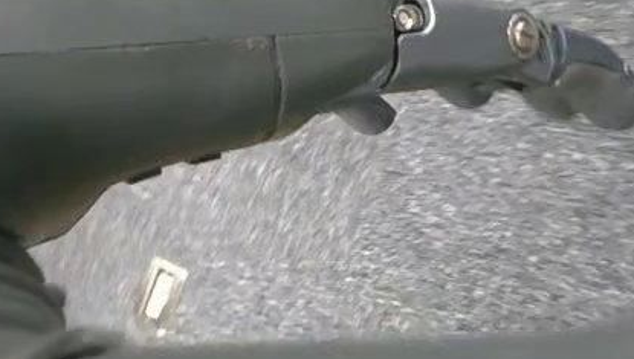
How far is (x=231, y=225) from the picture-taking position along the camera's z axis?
91.5 cm

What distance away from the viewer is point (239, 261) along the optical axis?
2.896 ft

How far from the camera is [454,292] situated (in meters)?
0.678

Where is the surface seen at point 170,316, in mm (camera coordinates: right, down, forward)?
(-194, 187, 931)

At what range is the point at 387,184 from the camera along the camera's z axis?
779 mm

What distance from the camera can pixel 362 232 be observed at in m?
0.776

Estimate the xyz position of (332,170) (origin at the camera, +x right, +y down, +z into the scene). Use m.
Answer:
(0.022, -0.011, 0.836)

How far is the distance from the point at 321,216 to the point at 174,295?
0.840 ft

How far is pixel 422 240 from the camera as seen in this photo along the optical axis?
722 mm

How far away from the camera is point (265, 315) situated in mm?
827

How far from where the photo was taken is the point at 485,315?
649 millimetres

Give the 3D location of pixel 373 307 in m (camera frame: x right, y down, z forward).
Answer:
(0.065, 0.143, 0.734)

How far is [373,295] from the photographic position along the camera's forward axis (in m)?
0.739
